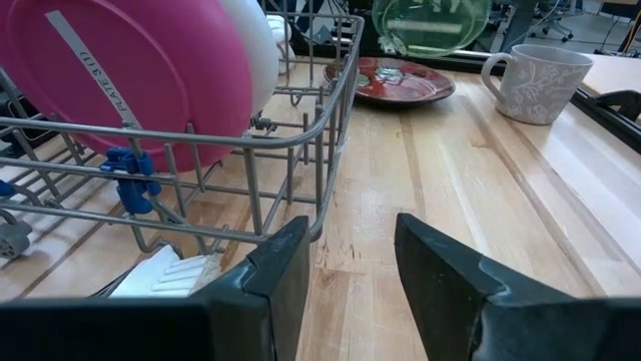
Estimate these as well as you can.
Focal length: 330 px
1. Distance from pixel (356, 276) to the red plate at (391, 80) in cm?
41.3 centimetres.
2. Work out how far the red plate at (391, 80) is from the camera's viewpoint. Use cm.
55.9 centimetres.
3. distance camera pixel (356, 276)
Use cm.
23.8 centimetres.
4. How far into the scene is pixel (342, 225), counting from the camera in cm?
28.0 centimetres.
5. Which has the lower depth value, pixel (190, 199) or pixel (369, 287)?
Pixel (369, 287).
